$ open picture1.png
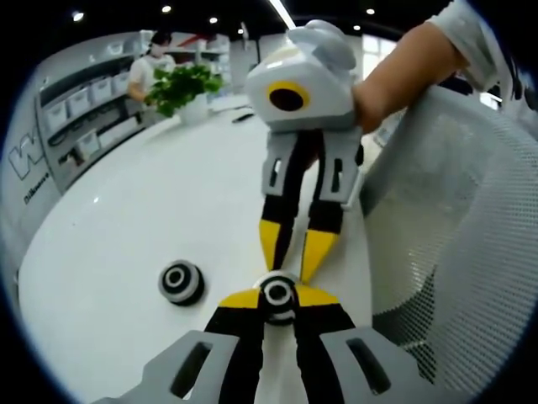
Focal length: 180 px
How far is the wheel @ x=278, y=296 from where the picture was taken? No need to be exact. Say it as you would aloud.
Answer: twelve centimetres
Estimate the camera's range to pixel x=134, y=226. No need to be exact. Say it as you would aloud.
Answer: twenty-one centimetres
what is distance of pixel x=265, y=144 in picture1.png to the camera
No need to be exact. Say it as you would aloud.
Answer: thirty-seven centimetres
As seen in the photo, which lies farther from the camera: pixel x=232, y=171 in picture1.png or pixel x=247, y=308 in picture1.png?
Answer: pixel x=232, y=171 in picture1.png
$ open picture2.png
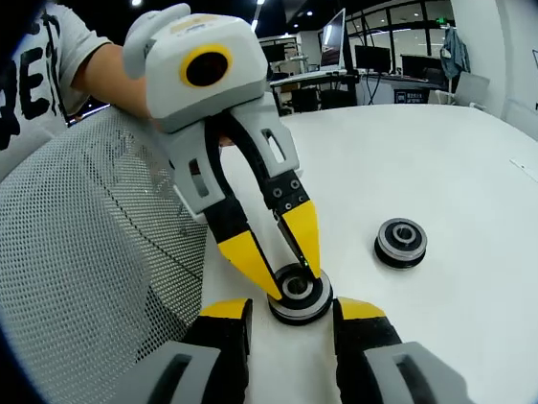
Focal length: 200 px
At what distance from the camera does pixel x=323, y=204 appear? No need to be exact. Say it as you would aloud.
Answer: twenty-one centimetres
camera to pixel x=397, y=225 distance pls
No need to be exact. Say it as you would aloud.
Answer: thirteen centimetres
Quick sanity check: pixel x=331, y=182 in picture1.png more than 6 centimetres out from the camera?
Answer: yep
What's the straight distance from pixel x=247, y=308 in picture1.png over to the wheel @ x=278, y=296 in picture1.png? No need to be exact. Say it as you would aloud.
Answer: four centimetres
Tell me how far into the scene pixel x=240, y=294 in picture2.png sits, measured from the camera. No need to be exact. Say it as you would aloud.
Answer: fourteen centimetres
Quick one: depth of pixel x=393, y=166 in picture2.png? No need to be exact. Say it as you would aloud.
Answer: twenty-four centimetres
